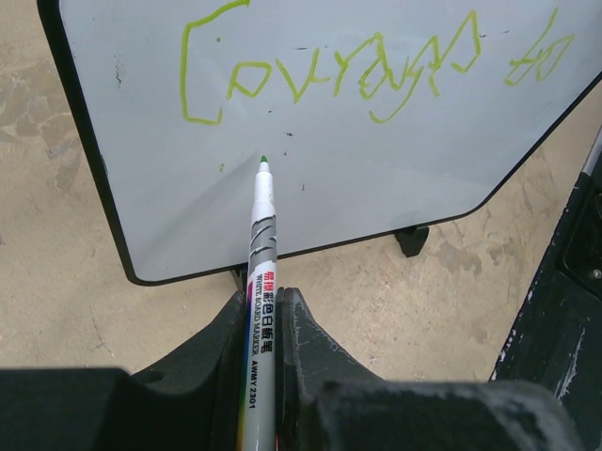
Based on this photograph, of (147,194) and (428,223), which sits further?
(428,223)

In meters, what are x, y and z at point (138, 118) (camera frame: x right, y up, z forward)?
(-0.064, 0.042, 0.156)

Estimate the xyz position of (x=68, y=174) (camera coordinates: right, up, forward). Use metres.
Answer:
(-0.175, 0.038, 0.297)

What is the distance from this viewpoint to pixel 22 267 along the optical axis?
10.63 inches

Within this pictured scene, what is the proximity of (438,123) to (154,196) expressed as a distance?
0.158 metres

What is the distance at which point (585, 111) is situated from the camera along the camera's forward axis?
496 mm

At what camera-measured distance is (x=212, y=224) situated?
0.235 m

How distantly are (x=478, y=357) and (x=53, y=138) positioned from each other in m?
0.391

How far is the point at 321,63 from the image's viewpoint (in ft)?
0.537

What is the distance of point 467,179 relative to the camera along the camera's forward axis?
29.4 cm

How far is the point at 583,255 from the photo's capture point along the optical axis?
41.0 centimetres

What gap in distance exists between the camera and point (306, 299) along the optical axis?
322 mm

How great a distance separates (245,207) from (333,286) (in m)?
0.130

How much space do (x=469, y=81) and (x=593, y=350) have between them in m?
0.321

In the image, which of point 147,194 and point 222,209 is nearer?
point 147,194

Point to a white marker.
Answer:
(263, 225)

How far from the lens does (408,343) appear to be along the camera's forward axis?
0.337m

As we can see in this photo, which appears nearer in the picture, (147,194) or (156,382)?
(156,382)
